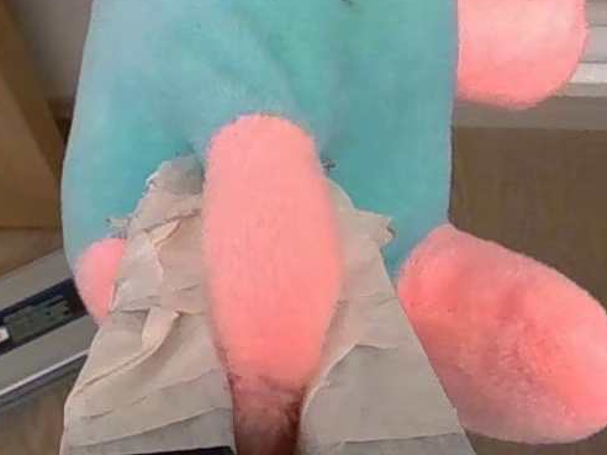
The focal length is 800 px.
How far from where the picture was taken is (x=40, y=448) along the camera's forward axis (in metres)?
0.714

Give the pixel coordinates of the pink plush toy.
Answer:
(273,10)

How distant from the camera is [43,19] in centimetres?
67.4

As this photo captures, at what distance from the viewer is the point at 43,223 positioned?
772 millimetres

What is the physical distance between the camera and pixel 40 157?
642 mm
